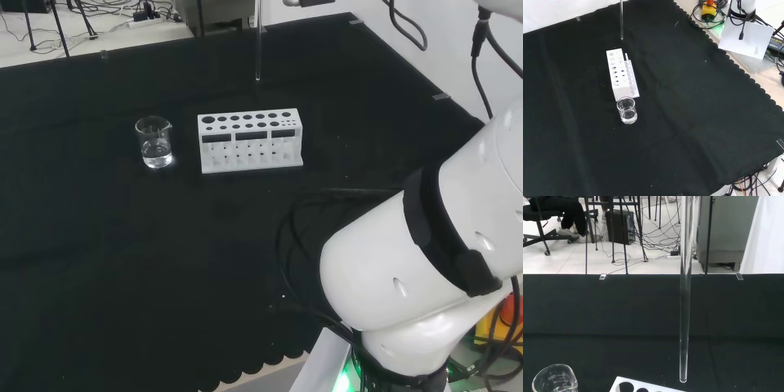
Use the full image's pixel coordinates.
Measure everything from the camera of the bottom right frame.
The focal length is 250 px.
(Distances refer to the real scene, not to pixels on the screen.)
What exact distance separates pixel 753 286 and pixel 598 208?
10.204 feet

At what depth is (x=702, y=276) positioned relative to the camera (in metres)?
0.919

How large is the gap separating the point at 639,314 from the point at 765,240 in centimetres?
98.3

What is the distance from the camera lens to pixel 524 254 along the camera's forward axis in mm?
2788

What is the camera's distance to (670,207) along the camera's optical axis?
4020 millimetres

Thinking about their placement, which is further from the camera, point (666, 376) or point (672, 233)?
point (672, 233)

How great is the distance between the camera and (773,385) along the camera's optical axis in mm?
529

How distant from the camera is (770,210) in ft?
4.323

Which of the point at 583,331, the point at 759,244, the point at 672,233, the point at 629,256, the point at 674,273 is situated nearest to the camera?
the point at 583,331

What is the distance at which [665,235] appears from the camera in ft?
10.441

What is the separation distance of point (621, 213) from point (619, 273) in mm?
548

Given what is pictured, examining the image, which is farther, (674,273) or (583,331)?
(674,273)

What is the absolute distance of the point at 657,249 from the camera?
9.393 ft

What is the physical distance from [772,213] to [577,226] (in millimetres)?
2172

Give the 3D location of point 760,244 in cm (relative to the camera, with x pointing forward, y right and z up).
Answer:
(143.8, 60.3, 28.4)

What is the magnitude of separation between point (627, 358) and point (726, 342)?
253mm

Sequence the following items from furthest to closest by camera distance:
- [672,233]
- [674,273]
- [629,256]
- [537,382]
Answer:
[672,233]
[629,256]
[674,273]
[537,382]

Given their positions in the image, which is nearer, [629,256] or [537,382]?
[537,382]

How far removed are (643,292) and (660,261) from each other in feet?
5.932

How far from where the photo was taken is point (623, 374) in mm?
553

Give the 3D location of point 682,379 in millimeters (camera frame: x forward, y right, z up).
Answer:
(535, 60, -181)

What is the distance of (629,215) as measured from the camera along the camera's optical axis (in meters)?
2.709

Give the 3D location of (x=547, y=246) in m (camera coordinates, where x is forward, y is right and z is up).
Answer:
(2.747, -1.174, 0.520)
